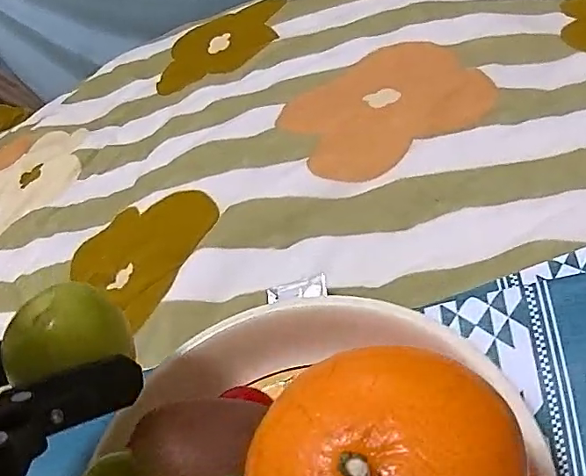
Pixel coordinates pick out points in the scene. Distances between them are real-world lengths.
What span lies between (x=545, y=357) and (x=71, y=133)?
1060mm

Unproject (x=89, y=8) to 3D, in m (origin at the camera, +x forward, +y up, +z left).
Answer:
(1.369, 0.675, 0.593)

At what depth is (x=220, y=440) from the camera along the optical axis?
0.167 meters

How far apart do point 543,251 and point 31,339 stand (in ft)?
1.351

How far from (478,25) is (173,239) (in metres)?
0.530

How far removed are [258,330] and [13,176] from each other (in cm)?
99.3

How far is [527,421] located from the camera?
0.510 ft

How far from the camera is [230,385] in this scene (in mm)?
241

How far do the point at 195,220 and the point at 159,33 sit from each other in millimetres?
992

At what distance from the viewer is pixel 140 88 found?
105.7cm

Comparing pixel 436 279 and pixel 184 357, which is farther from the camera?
pixel 436 279

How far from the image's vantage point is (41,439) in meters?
0.137

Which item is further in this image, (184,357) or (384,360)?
(184,357)

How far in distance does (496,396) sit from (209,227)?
57.8cm

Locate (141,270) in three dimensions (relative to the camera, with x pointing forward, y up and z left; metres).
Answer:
(0.662, -0.035, 0.191)

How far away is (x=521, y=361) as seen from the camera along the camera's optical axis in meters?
0.203

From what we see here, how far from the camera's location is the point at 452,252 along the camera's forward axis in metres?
0.495

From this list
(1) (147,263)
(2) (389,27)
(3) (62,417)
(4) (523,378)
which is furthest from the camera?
(2) (389,27)

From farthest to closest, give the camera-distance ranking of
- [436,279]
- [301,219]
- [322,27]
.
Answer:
[322,27] > [301,219] > [436,279]

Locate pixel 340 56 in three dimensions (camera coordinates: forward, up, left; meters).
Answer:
(0.804, 0.284, -0.064)

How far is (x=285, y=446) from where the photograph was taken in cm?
9.5

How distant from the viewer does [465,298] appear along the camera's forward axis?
0.772 ft

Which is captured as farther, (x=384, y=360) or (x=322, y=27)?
(x=322, y=27)
